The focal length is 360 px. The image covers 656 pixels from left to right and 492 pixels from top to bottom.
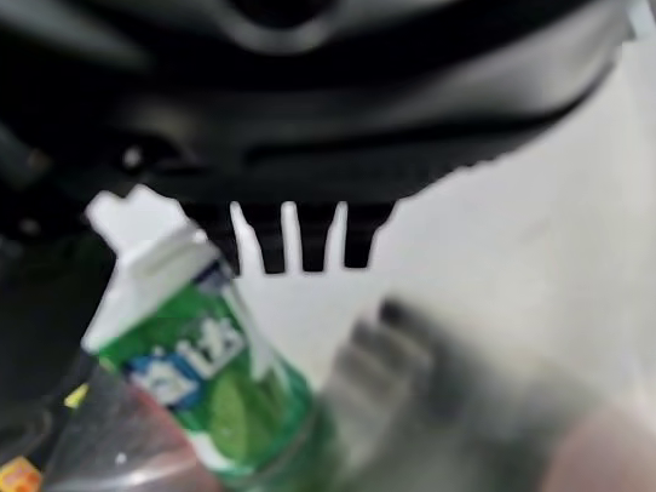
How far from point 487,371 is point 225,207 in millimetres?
89

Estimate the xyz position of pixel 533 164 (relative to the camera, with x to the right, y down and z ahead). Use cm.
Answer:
(9.4, -3.7, 17.5)

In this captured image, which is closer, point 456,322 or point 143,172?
point 143,172

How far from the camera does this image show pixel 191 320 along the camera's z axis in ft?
0.38

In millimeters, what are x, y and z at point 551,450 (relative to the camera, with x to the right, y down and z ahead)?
(49, 45, 79)

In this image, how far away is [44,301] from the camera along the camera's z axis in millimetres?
68

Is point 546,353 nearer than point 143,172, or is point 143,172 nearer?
point 143,172

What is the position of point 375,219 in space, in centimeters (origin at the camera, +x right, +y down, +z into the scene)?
(1.4, -0.8, 10.8)

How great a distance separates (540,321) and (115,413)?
8.94 inches

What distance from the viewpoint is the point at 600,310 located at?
98 millimetres

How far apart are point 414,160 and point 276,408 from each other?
0.321ft

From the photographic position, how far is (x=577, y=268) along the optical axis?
112mm

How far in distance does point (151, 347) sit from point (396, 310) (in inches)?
3.53

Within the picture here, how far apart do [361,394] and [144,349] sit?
0.07 m

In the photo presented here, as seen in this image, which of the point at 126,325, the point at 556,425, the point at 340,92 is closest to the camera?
the point at 340,92

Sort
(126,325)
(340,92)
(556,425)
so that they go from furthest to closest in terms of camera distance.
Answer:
(126,325) > (556,425) > (340,92)

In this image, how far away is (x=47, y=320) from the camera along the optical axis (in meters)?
0.07

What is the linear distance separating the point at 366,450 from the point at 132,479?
115 millimetres

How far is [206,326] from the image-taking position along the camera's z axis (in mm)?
117

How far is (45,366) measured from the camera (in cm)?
7.5

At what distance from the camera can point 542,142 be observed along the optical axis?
188 millimetres

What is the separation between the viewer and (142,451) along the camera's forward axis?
0.16 metres

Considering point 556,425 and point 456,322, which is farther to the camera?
point 456,322
